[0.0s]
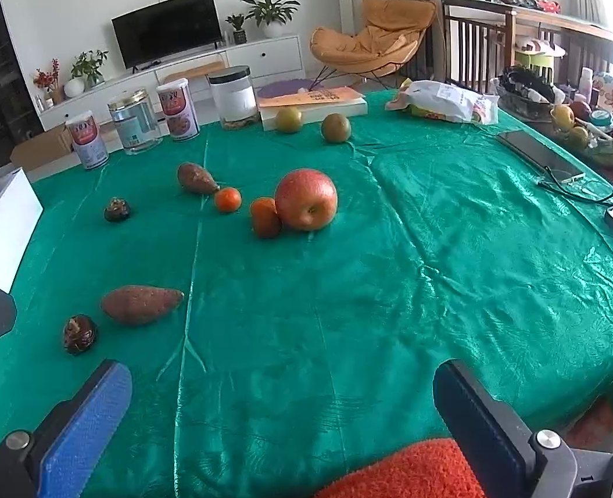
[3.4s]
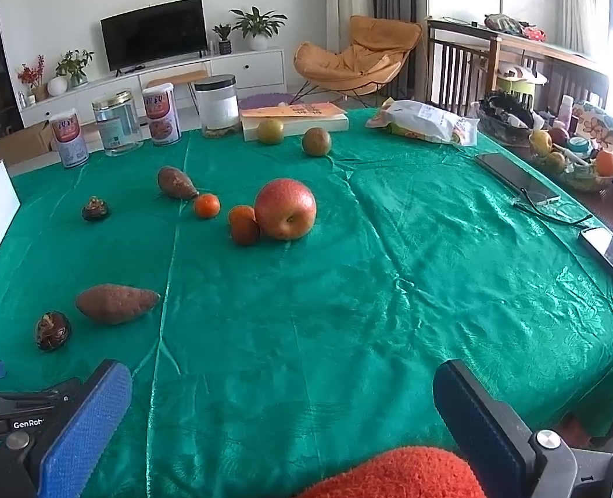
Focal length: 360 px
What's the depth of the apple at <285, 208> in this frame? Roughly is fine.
367 mm

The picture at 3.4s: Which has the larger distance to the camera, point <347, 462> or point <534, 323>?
Point <534, 323>

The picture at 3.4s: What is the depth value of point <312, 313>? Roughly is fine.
317 mm

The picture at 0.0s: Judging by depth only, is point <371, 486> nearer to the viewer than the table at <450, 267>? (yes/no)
Yes

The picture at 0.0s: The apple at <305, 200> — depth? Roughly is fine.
363 mm

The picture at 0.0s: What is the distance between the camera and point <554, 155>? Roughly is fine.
472 mm

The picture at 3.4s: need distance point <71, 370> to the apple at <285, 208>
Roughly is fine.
265 mm

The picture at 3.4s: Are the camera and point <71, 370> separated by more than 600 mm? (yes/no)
No

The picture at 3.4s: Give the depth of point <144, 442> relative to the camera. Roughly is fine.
215 mm

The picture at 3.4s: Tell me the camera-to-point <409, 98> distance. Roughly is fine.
2489 mm

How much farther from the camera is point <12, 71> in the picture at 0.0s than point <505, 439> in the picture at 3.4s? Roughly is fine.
1990 mm

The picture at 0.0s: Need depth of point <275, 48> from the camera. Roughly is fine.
2595 mm

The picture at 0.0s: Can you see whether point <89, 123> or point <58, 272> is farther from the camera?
Point <89, 123>

